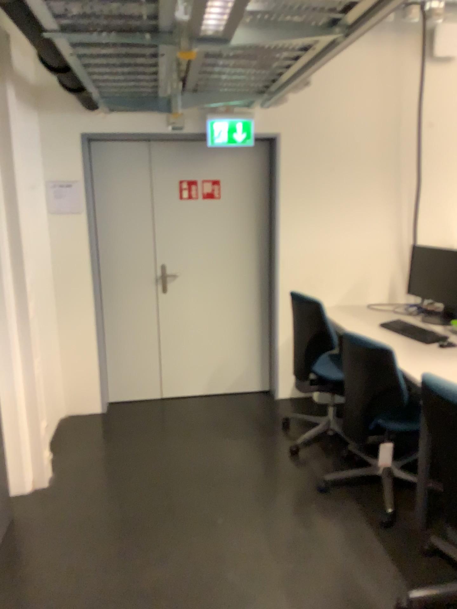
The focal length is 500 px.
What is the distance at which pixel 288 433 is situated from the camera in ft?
10.8

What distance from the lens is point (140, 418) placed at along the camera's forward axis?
11.9 feet

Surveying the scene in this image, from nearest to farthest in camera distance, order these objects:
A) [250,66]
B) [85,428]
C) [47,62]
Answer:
[250,66] → [47,62] → [85,428]

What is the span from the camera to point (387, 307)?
3.66m

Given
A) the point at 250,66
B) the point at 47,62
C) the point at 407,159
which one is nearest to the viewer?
the point at 250,66

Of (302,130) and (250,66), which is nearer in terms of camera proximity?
(250,66)

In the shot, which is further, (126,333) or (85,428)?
(126,333)

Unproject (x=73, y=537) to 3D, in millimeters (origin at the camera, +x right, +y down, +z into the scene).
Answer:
(-729, 1137, 2357)

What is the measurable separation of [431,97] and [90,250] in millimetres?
2702

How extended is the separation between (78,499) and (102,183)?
2.16m

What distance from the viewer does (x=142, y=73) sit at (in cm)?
218

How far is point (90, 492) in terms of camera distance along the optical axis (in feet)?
8.91

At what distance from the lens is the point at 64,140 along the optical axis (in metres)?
3.42

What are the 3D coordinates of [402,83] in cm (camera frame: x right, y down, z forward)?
(127, -156, 361)

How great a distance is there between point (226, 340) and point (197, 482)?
4.68 feet

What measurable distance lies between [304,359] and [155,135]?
1923 millimetres

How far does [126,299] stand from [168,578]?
7.06 ft

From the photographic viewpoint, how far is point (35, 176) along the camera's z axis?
2699mm

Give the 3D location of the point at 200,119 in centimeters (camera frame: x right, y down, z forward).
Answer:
(-19, -121, 337)

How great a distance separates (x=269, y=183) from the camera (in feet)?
12.5

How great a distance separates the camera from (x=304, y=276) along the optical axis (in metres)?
3.82

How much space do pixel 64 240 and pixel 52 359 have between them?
2.79ft

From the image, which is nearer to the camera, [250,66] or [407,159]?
[250,66]
